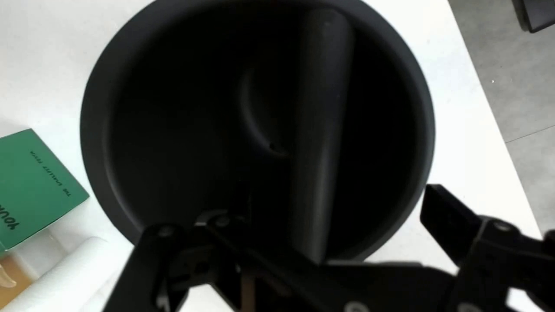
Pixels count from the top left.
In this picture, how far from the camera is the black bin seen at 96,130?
Around 15.5 centimeters
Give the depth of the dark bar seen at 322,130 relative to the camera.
Around 16.2 centimeters
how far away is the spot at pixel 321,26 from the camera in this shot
Around 14.2 centimeters
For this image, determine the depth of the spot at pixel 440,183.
Around 31.7 centimeters
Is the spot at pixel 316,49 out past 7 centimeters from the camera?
Yep
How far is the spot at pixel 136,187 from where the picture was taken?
Around 17.8 centimeters
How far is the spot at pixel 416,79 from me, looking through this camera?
Around 15.3 centimeters
